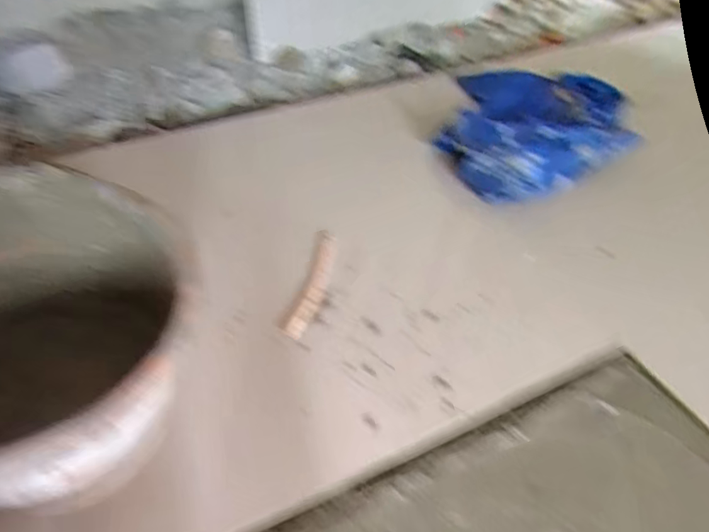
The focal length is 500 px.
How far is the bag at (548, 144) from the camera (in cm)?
78.1
